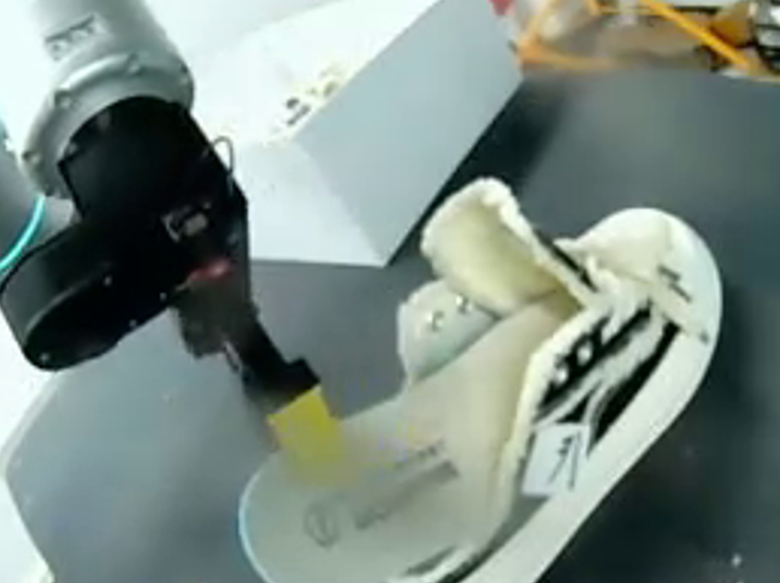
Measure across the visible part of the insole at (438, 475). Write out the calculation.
True span ≈ 6.7 cm
Opposite edges: (393, 399), (476, 540)
Apparent span = √((476 − 393)² + (540 − 399)²) = 164 px
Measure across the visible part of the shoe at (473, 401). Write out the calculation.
True span ≈ 11.9 cm
Opposite edges: (399, 351), (606, 493)
Apparent span = √((606 − 399)² + (493 − 351)²) = 251 px
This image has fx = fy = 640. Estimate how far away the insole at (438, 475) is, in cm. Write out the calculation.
Distance from the camera = focal length × true span / apparent span = 640 × 6.7 / 164 = 26.1 cm
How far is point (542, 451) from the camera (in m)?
0.271
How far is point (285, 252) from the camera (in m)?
0.584
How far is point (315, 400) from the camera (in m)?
0.233
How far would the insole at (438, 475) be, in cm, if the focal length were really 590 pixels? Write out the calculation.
Distance from the camera = focal length × true span / apparent span = 590 × 6.7 / 164 = 24.1 cm
